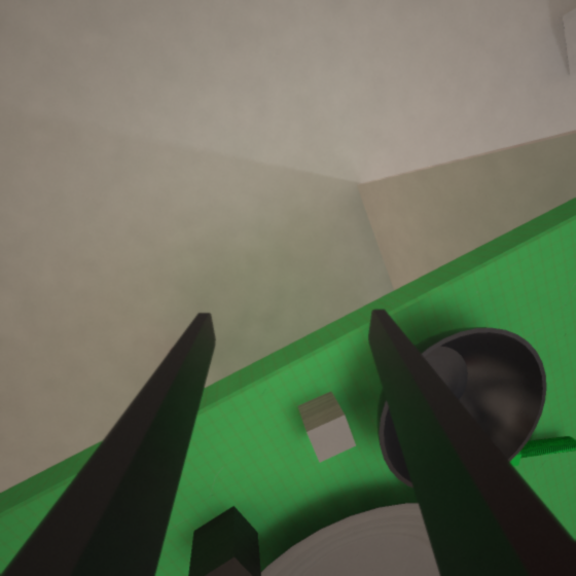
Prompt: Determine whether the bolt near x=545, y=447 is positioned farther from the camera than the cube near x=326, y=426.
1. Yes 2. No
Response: 1.

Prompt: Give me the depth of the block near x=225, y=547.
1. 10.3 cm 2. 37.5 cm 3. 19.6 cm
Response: 3.

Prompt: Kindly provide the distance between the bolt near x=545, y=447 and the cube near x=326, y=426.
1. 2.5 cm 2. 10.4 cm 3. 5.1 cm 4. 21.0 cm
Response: 4.

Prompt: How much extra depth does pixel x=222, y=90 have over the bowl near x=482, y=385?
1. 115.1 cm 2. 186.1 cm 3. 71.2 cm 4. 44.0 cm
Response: 3.

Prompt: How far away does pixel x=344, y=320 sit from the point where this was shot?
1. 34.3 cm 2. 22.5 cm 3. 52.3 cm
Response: 2.

